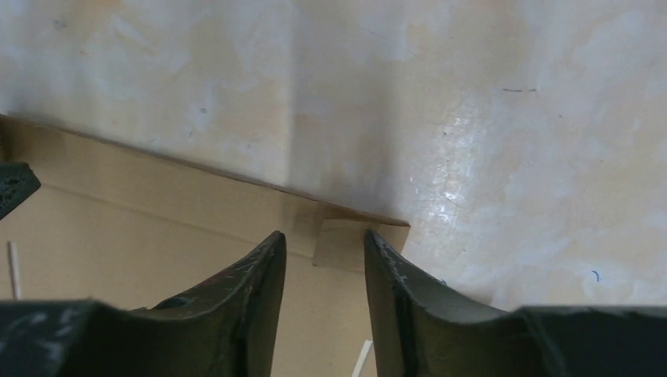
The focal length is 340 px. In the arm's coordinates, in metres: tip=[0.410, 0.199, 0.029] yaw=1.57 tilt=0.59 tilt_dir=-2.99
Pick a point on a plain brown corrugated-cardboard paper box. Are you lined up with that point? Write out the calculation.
Plain brown corrugated-cardboard paper box: at (135, 223)
Where the gripper would land: (326, 230)
Gap right in the image ≈ -0.095 m
Gap up in the image ≈ -0.001 m
Image right, in the arm's axes = (cos(yaw), sin(yaw)) = (cos(1.57), sin(1.57)) = (0.001, 1.000)
Image up, in the arm's axes = (-sin(yaw), cos(yaw)) = (-1.000, 0.001)
Move = gap right · image right + gap up · image up = -0.095 · (0.001, 1.000) + (-0.001) · (-1.000, 0.001) = (0.001, -0.095) m
Target = tip + move = (0.410, 0.199) + (0.001, -0.095) = (0.411, 0.104) m
Distance to move = √(0.001² + (-0.095)²) = 0.095 m
Lined up (within 0.02 m)? 0.095 ≥ 0.02, so no
